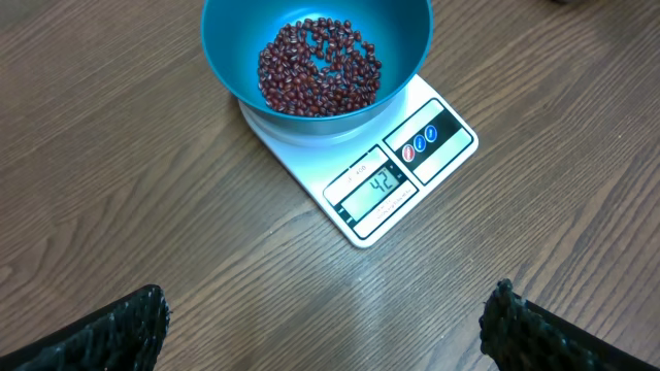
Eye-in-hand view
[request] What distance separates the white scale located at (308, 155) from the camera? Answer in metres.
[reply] The depth is 0.293 metres.
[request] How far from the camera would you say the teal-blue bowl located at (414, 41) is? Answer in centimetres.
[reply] Depth: 25.5 centimetres.
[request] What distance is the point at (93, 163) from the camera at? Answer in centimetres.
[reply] Maybe 31.8 centimetres.
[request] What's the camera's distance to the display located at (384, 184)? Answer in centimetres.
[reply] The depth is 29.0 centimetres.
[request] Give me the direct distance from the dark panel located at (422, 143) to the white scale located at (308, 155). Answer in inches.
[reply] It's about 4.0 inches.
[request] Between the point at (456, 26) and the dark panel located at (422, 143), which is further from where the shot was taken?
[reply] The point at (456, 26) is deeper.
